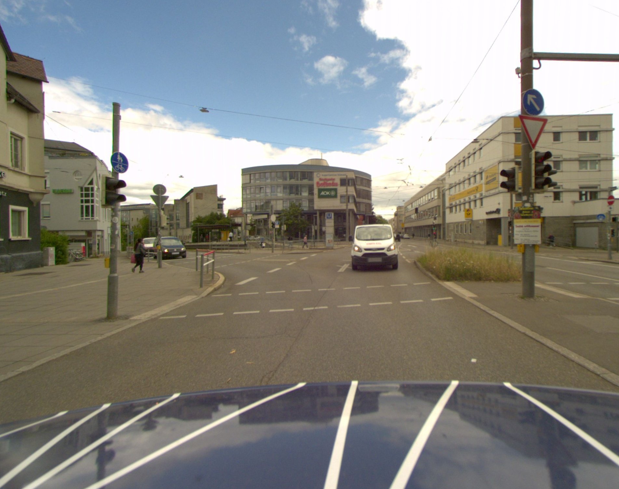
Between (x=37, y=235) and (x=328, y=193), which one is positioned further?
(x=328, y=193)

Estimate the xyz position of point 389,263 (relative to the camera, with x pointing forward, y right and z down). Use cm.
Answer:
(1243, 354, 82)

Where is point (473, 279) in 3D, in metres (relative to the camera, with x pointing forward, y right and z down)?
(8.43, 5.06, 1.06)

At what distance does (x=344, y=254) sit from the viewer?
880 inches

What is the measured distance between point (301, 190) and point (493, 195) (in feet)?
148

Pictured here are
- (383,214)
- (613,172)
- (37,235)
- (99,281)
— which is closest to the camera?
(99,281)

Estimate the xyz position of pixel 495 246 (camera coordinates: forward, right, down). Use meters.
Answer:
(30.24, 20.96, 0.22)

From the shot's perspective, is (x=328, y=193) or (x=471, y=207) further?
(x=328, y=193)

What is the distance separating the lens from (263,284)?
34.6 feet

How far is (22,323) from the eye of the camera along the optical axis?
7249 mm

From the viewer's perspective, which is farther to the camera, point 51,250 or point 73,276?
point 51,250

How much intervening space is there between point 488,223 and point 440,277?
3341 cm

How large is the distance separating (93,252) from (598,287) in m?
44.0

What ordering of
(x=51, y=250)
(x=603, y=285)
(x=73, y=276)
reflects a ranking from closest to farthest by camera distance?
(x=603, y=285), (x=73, y=276), (x=51, y=250)

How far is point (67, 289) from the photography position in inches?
457

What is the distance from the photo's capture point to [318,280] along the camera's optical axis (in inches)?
436

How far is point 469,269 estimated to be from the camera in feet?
28.5

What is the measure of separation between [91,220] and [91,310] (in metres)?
31.0

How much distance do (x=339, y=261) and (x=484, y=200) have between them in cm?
2947

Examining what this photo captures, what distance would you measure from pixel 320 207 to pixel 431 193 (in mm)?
27802

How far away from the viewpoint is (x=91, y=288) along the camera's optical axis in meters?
11.6

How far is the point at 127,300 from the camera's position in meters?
8.83

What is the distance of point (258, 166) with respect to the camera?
73.6 meters
